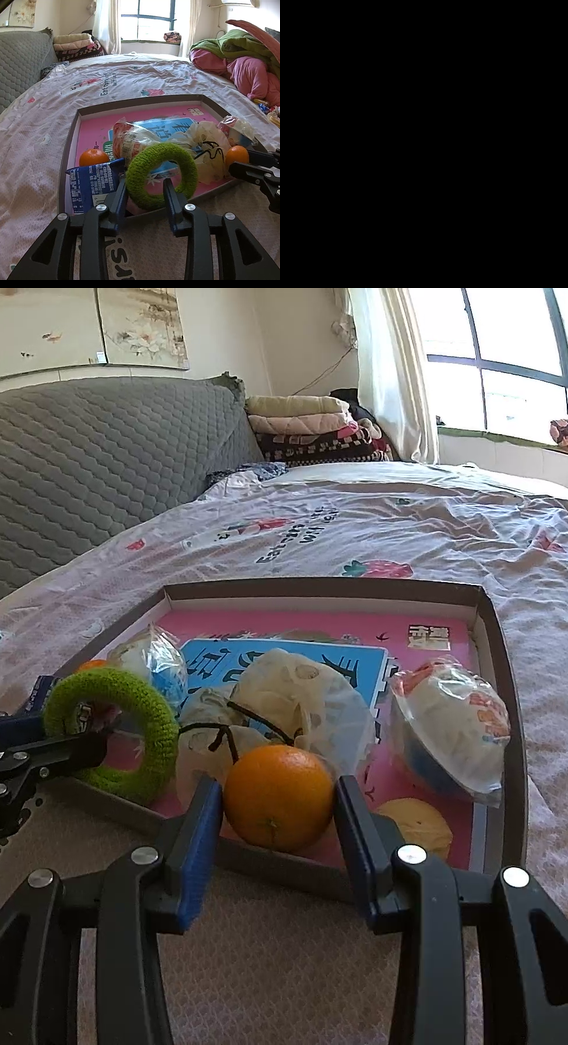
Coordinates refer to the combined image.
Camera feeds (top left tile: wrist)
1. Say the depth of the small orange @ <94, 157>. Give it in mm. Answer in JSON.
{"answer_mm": 149}
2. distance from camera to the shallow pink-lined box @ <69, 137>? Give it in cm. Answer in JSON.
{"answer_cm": 19.0}
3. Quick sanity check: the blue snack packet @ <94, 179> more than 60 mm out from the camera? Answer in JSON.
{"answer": true}
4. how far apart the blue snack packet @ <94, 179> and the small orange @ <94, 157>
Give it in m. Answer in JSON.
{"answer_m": 0.038}
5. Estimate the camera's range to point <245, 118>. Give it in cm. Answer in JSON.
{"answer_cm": 29.6}
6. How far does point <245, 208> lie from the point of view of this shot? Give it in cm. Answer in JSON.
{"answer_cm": 11.2}
